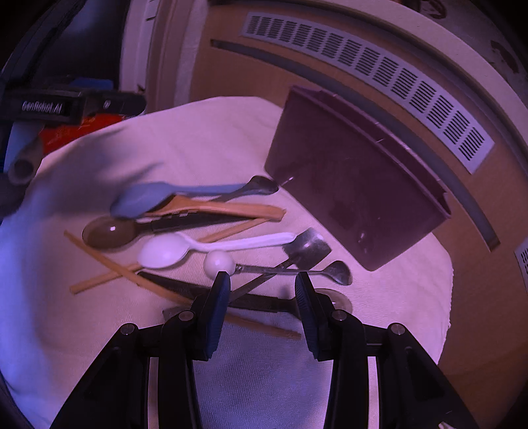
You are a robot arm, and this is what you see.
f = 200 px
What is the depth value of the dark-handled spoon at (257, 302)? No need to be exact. 5 in.
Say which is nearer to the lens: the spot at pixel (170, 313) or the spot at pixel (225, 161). The spot at pixel (170, 313).
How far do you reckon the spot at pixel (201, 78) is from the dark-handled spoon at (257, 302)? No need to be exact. 27 in.
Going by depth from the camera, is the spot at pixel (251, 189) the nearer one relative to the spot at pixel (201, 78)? Yes.
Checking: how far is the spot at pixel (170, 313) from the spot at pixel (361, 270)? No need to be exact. 7 in.
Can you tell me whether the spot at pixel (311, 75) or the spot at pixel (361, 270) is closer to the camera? The spot at pixel (361, 270).
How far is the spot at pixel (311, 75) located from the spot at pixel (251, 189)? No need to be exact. 12 in.
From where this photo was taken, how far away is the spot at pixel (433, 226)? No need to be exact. 5 in.
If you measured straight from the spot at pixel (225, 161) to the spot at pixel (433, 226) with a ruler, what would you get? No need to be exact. 9 in.
